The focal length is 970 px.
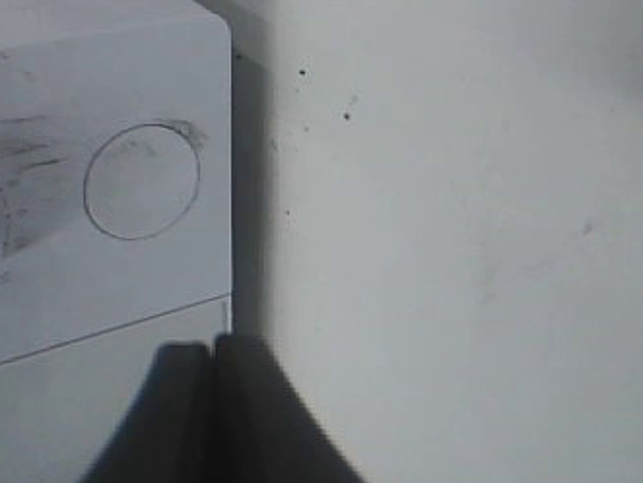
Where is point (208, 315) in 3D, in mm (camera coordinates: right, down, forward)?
(-34, 23, 298)

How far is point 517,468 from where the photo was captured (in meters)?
0.219

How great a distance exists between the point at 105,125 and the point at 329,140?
6.0 cm

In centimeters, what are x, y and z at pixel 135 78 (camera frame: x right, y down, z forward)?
(-4.9, -4.3, 25.2)

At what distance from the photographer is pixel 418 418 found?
24.9 centimetres

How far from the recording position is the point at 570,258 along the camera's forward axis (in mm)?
189

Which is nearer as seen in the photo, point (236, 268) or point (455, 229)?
point (455, 229)

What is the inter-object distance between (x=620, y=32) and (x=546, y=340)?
0.210 feet

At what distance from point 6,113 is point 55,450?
10.9 cm

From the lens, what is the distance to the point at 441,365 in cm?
23.5

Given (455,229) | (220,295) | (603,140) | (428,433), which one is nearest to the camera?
(603,140)

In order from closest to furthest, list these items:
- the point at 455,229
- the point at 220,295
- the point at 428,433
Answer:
the point at 455,229 → the point at 428,433 → the point at 220,295

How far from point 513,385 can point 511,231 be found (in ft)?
0.110

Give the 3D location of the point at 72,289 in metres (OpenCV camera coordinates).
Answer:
(-0.070, 0.014, 0.268)

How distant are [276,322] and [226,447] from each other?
21.7 centimetres

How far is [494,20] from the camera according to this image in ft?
0.629

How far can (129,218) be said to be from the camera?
268 mm

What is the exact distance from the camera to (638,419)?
18.4cm

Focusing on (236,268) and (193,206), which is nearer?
(193,206)

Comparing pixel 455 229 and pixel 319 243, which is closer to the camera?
pixel 455 229

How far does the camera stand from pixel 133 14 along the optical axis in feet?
0.847

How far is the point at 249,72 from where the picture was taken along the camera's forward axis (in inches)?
11.46

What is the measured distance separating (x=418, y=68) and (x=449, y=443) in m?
0.089
